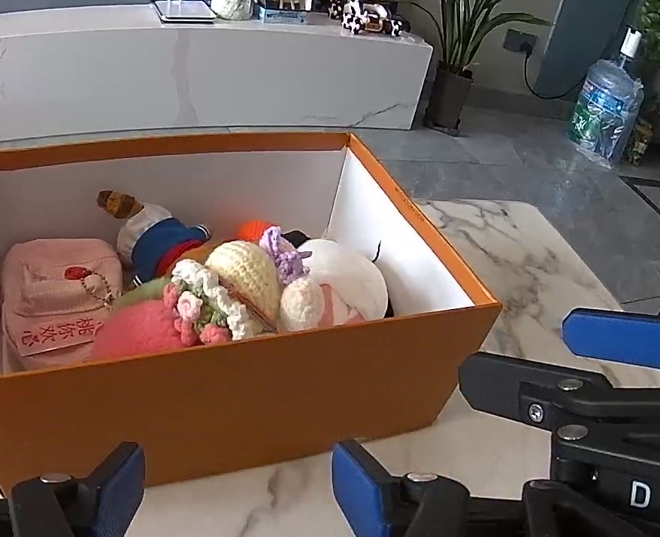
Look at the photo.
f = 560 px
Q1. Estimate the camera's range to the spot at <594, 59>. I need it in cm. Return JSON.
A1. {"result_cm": 225.6}

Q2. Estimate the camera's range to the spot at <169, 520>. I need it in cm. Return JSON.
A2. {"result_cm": 28.8}

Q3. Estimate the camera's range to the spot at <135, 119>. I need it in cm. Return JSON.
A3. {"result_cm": 143.3}

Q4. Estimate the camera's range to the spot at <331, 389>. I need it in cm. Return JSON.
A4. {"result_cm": 30.2}

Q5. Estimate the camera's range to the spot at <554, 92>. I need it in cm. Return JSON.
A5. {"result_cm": 232.1}

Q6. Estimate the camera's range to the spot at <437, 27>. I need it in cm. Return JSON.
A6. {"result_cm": 184.9}

